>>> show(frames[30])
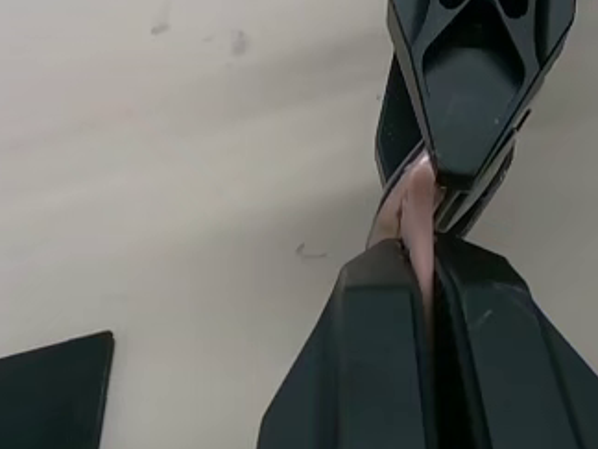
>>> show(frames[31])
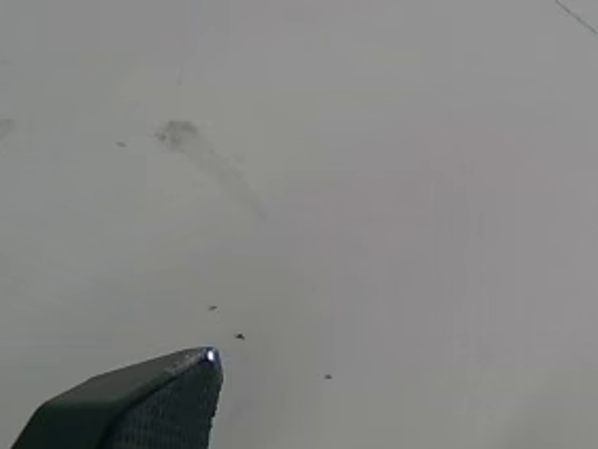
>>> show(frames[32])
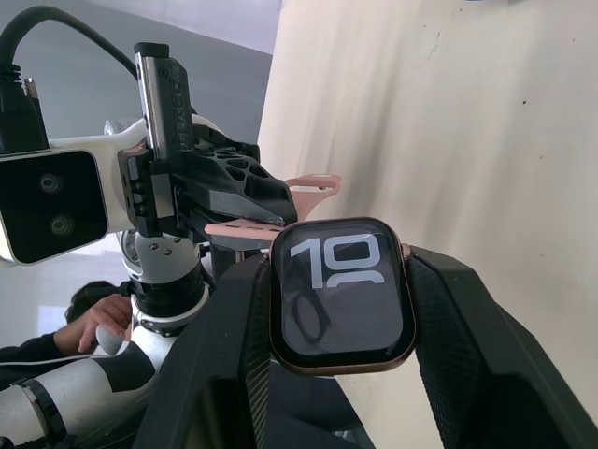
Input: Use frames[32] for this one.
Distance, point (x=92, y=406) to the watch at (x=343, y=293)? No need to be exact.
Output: roughly 310mm
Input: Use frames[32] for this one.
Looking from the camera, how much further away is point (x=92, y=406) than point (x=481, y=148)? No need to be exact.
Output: That's about 125mm.
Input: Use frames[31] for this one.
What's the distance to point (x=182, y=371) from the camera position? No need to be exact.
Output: That's 91mm.
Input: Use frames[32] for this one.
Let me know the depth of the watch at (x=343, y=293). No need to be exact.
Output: Close to 90mm.
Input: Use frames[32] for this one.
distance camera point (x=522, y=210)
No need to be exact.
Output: I'd estimate 151mm.
